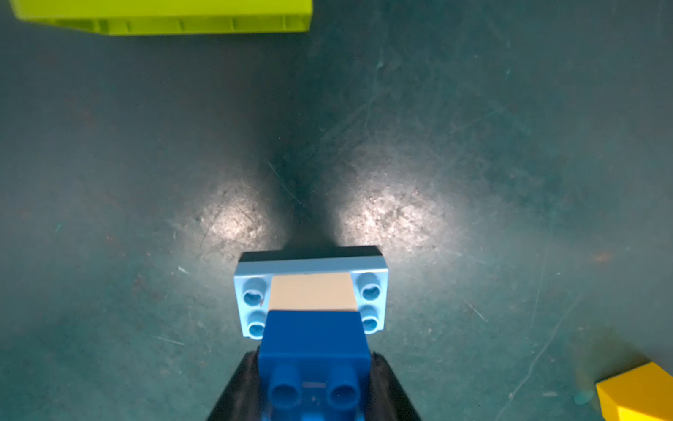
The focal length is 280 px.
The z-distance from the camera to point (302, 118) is 4in.
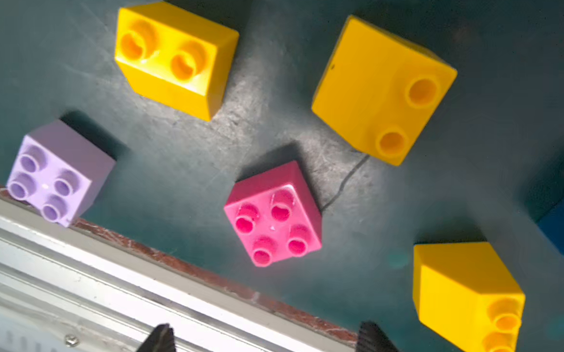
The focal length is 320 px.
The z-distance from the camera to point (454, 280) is 5in.
